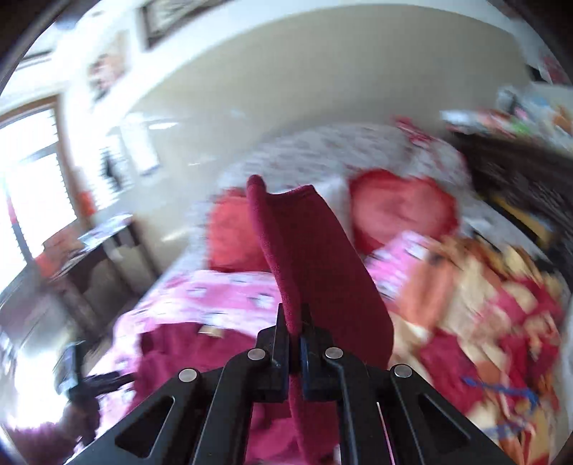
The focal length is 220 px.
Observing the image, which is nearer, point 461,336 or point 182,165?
point 461,336

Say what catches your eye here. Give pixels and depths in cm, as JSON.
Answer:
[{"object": "garment", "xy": [172, 351], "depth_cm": 39.8}]

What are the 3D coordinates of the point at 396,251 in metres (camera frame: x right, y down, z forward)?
(0.239, -0.006, 0.447)

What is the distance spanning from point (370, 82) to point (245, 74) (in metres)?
0.690

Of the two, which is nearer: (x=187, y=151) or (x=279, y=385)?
(x=279, y=385)

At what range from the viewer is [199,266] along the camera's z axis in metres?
0.945

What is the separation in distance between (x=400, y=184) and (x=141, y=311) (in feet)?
3.447

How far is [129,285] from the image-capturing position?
2123 millimetres

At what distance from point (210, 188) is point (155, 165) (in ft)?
1.701

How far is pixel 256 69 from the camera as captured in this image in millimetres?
908

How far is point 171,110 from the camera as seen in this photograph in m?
1.097

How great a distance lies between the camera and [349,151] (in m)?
0.790

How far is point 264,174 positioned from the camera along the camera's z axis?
91.2 cm

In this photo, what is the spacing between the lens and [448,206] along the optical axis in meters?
0.609

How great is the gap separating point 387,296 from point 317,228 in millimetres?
337

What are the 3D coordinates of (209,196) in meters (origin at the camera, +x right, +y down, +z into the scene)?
(-0.403, -0.291, 1.054)

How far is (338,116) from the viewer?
0.975 meters

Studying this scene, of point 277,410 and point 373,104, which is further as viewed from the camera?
point 373,104
